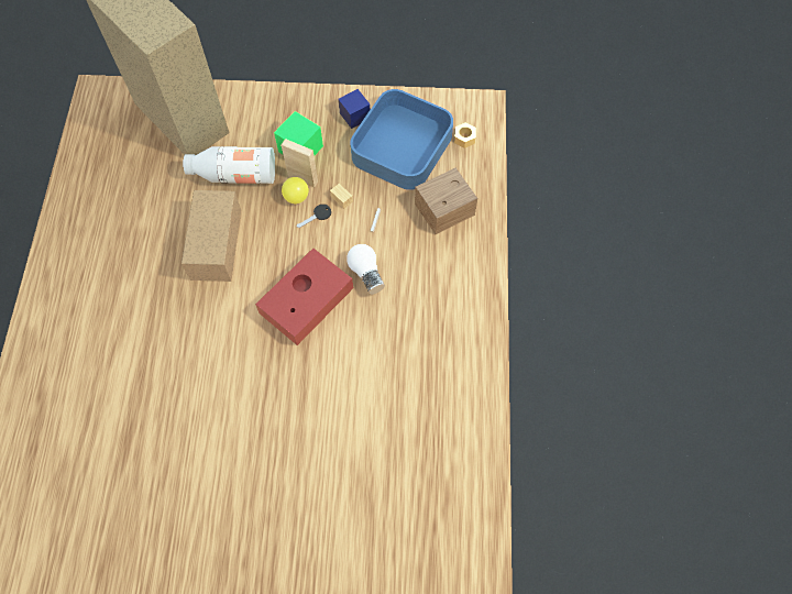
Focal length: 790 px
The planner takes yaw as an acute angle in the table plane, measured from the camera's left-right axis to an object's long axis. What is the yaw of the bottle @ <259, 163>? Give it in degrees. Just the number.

1

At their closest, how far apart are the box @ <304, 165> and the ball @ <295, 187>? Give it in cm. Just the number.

0.7

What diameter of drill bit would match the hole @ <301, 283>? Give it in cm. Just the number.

2.7

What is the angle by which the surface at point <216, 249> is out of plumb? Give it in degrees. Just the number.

90

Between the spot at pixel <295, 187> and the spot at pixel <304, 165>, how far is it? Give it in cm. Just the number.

3.5

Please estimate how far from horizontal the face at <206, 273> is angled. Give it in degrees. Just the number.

90

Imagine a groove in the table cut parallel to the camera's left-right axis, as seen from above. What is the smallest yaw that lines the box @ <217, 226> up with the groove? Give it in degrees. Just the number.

88

